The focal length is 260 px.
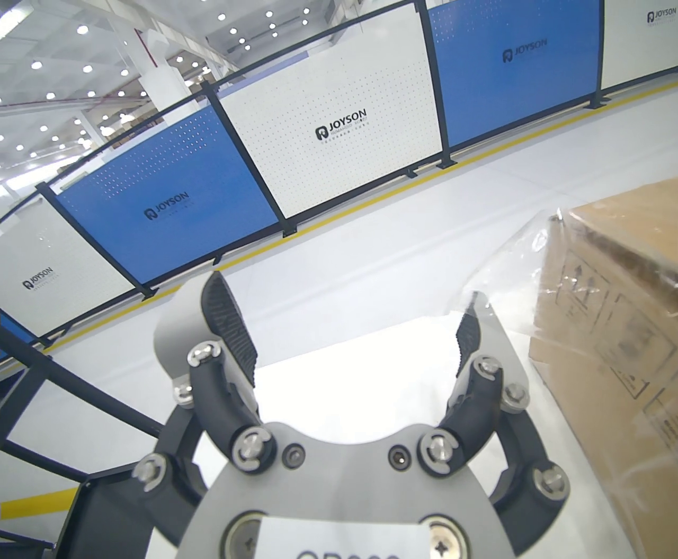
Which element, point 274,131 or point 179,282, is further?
point 179,282

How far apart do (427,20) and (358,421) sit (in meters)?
2.310

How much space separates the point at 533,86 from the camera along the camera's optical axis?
1844 millimetres

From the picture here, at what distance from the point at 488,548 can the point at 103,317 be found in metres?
3.184

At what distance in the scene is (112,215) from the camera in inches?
71.07

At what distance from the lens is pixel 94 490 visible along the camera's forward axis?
545mm

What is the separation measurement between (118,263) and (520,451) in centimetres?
280.1

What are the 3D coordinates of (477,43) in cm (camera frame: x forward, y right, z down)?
(164.6, 91.8, -165.8)

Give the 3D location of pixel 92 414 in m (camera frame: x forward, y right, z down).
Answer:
(1.322, -1.432, 0.767)

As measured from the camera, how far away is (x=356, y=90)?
5.687 ft

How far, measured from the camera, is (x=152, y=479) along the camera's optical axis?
62mm

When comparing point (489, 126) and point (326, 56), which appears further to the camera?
point (489, 126)

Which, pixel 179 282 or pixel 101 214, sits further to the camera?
pixel 179 282

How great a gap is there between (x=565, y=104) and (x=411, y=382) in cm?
290.0

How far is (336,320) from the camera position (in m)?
1.242

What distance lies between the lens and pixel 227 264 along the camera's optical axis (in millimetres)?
2142

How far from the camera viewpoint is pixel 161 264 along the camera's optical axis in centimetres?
214.3
